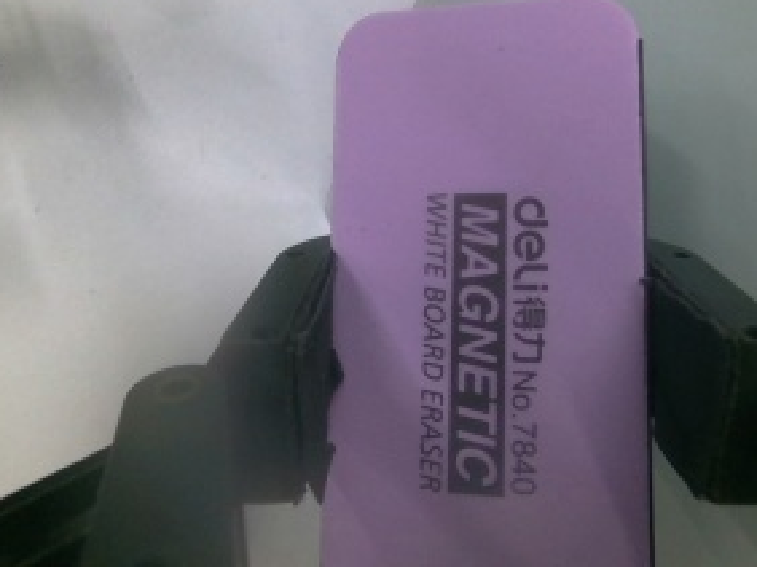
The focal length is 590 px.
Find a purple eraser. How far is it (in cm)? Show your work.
Pixel: (489, 471)
Edges: (336, 282), (640, 282)
Span in pixels = 640 - 336 = 304 px
Actual span ≈ 4.1 cm
Distance = focal length * actual span / span in pixels = 590 * 4.1 / 304 = 8.0 cm
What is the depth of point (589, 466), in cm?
7.4
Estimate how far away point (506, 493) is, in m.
0.07
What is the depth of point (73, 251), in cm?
21.3
